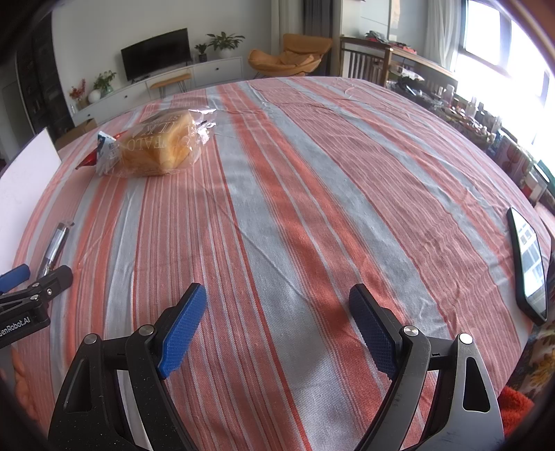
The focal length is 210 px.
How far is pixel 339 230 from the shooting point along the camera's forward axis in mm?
146

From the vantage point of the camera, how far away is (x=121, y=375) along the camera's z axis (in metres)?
0.079

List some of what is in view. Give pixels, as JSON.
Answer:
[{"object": "bright window", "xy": [492, 38]}]

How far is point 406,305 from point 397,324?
0.048m

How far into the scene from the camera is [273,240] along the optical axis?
14.1cm

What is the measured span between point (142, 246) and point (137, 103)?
108.49 inches

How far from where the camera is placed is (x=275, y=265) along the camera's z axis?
0.129m

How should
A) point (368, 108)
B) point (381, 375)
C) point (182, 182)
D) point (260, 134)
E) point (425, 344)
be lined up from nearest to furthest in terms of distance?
point (425, 344) < point (381, 375) < point (182, 182) < point (260, 134) < point (368, 108)

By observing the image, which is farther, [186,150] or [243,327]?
[186,150]

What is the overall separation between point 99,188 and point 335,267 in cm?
26.7

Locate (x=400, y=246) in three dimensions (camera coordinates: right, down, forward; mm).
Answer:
(90, 12, 135)

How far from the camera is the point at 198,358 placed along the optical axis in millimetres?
93

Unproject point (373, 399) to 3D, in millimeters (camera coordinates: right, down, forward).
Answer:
(51, 87, 75)

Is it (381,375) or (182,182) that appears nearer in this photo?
(381,375)

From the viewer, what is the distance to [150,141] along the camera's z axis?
16.5 centimetres

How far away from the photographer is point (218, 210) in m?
0.160

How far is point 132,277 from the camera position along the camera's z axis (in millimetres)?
123

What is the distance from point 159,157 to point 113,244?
0.292ft
